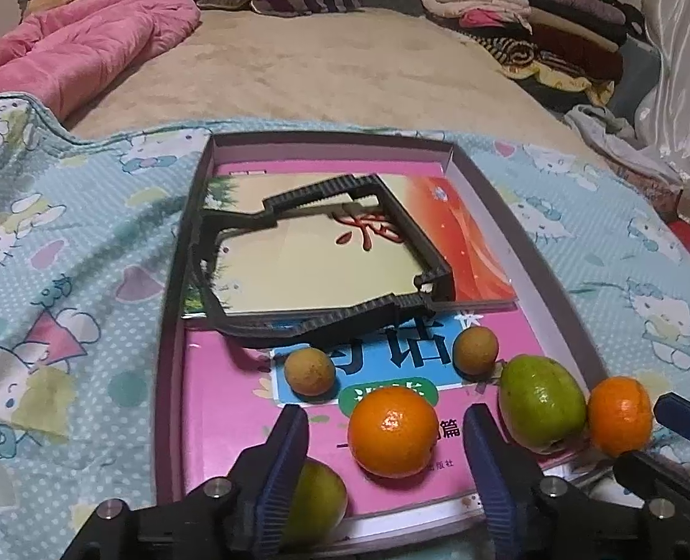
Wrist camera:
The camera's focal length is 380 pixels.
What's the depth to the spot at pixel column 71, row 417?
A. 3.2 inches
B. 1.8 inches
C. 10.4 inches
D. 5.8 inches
D
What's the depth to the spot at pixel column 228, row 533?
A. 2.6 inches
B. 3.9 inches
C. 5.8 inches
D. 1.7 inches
A
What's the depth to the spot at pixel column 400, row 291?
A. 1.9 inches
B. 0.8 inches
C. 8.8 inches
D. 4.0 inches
C
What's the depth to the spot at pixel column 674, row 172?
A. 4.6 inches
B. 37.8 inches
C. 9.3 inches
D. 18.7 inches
B
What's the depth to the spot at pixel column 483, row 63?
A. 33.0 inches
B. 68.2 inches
A
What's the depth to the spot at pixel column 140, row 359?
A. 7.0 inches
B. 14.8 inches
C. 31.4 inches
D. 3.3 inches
A
